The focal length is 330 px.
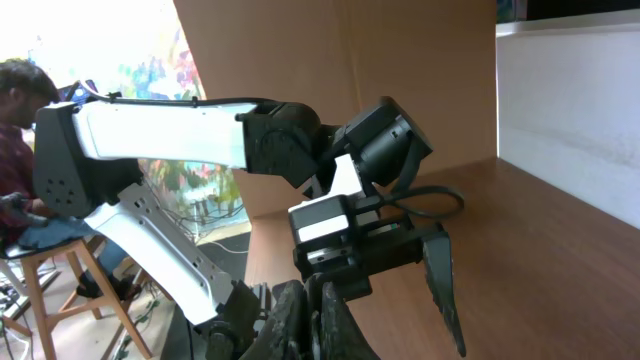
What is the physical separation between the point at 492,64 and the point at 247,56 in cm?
69.1

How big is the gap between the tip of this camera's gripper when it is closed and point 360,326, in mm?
527

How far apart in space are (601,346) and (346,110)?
0.714 metres

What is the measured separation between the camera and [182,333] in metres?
1.767

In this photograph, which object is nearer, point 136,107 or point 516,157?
point 136,107

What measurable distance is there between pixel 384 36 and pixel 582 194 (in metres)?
0.615

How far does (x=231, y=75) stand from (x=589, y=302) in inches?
34.82

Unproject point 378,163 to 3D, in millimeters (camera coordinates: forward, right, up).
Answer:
(300, 56, 15)

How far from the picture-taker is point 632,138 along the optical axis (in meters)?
0.606

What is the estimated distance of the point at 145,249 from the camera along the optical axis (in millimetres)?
398

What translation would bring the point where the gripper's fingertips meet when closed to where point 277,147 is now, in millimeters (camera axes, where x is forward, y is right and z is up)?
(212, -37, 65)

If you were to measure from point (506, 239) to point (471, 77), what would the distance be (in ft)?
1.609

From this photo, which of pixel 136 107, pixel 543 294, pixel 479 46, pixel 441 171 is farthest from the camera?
pixel 441 171

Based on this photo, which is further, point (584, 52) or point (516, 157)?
point (516, 157)

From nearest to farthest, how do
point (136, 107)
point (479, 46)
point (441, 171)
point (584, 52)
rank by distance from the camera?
point (136, 107) < point (584, 52) < point (479, 46) < point (441, 171)

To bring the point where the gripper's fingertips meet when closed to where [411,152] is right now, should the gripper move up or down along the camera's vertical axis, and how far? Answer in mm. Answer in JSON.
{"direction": "up", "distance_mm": 59}

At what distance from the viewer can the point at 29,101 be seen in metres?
1.405

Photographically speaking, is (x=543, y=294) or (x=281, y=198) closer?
(x=543, y=294)

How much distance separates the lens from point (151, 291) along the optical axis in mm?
2153

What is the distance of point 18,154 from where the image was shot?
1358 mm

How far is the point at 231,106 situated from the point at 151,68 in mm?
2200

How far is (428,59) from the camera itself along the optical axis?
0.900 meters

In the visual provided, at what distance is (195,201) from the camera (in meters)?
2.649

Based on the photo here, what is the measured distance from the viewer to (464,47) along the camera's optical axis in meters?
0.899

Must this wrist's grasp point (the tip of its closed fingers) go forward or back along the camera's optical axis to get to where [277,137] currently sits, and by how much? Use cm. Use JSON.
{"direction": "forward", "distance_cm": 20.9}

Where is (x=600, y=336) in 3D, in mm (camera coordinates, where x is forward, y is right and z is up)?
(461, 405, -225)

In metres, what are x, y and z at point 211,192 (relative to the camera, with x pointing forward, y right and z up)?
(2.639, -0.860, -0.105)
